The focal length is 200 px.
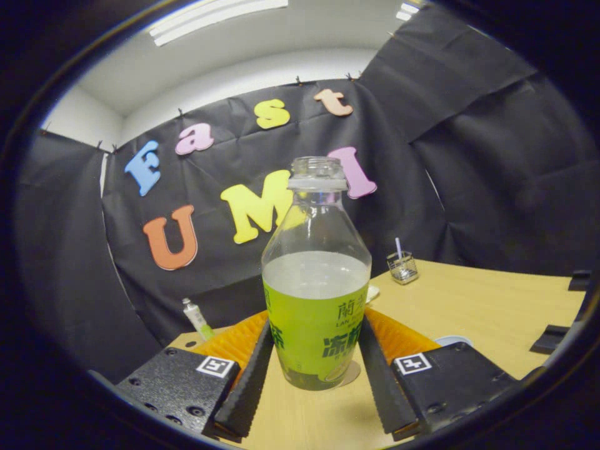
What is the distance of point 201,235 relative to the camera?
2.623 ft

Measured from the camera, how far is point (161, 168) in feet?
2.721

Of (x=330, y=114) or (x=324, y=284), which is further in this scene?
(x=330, y=114)

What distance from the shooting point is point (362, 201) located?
849 mm

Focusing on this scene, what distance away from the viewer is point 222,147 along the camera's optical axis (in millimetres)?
858

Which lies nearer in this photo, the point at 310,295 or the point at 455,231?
the point at 310,295

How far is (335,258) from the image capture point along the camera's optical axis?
0.096m

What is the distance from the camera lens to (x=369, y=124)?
2.988 feet

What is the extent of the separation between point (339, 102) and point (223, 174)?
789mm

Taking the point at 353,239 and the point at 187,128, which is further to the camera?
the point at 187,128

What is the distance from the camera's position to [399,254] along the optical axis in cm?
58.9

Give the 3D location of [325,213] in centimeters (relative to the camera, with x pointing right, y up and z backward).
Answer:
(1.3, 0.7, -10.2)

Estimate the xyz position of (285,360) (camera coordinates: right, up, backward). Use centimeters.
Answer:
(-1.2, -10.7, -10.7)

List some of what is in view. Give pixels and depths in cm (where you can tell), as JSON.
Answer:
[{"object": "bottle", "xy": [315, 294], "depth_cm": 8.9}, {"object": "small tube", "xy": [197, 319], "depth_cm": 53.4}, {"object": "little wire holder", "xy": [402, 267]}, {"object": "small pale disc", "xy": [372, 292], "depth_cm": 56.1}, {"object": "table", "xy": [467, 305], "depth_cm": 27.2}]

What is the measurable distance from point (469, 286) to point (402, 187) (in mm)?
658

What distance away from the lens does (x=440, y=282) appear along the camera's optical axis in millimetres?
434

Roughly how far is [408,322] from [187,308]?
2.131 ft

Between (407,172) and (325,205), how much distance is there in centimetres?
97.1
